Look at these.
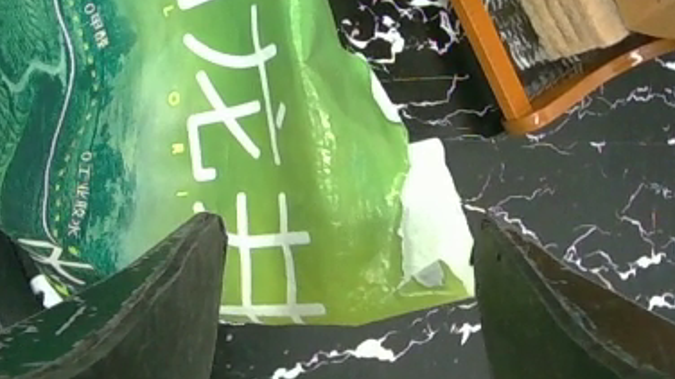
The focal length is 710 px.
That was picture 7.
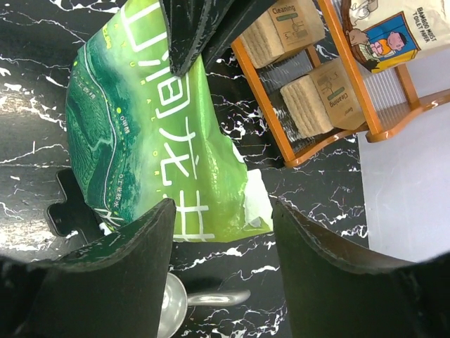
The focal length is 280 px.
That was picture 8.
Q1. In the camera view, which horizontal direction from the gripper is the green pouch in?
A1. left

